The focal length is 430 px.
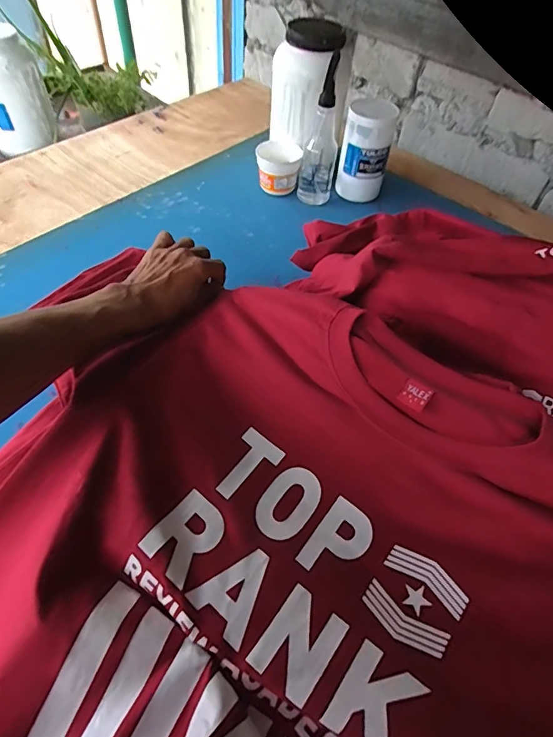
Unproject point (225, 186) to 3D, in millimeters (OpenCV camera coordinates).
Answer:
(-109, -391, 932)

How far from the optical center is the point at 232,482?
15.55 inches

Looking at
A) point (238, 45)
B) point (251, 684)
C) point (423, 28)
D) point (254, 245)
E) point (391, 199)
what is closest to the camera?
point (251, 684)

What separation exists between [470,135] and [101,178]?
2.963 feet

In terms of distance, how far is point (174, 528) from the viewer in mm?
369

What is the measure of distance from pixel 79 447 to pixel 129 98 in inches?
43.11

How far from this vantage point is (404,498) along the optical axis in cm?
37.3

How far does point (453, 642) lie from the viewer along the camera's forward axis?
327mm

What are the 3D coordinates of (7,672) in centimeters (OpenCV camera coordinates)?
(-19.2, 21.7, 31.0)

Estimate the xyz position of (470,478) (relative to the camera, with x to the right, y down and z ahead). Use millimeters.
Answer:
(163, 93, 365)

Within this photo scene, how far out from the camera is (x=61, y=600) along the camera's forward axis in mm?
331

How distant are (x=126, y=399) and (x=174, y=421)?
0.170 feet

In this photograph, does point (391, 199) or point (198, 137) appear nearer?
point (391, 199)

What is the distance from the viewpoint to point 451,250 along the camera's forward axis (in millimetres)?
549

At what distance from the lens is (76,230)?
0.826 m

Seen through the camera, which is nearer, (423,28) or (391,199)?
(391,199)

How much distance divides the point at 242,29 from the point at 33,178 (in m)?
0.965

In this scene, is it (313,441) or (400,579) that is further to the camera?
(313,441)

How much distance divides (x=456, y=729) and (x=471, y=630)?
6.4cm

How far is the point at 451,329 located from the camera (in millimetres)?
509

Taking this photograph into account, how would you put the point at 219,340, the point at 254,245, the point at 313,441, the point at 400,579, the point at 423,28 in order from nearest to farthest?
the point at 400,579 → the point at 313,441 → the point at 219,340 → the point at 254,245 → the point at 423,28

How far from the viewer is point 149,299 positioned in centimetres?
45.6

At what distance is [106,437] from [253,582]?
0.603ft
